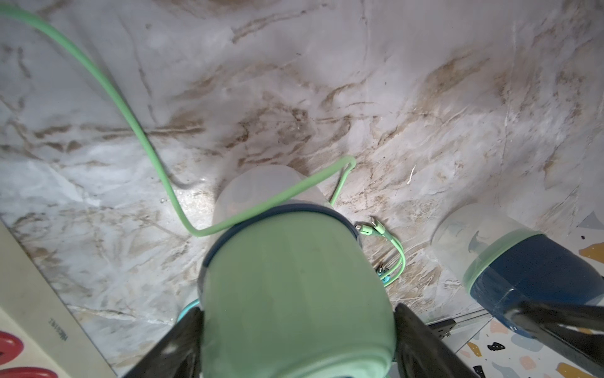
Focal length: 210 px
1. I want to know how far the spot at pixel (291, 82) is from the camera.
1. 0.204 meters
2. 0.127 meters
2
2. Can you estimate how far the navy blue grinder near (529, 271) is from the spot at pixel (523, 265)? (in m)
0.005 meters
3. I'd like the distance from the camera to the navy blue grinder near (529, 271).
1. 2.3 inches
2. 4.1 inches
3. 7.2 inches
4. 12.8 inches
3
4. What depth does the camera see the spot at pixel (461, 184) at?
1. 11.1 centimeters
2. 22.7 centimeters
2
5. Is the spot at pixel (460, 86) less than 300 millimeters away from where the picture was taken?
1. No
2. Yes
2
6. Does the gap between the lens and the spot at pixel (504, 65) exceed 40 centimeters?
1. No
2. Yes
1
